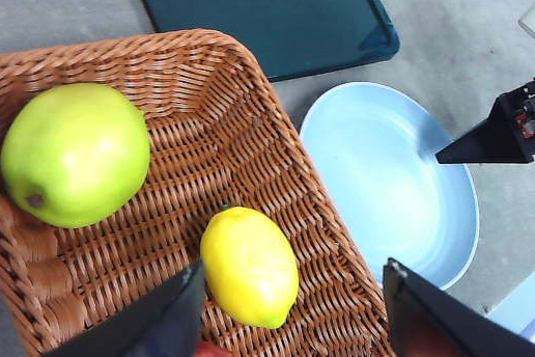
Q1. If the image were rotated 180 degrees, which side of the lemon would the green apple be on, right or left?
A1. right

Q2. A person stands opposite the camera, facing it. Is 'reach right from the green apple' the right advice for getting the lemon?
A2. no

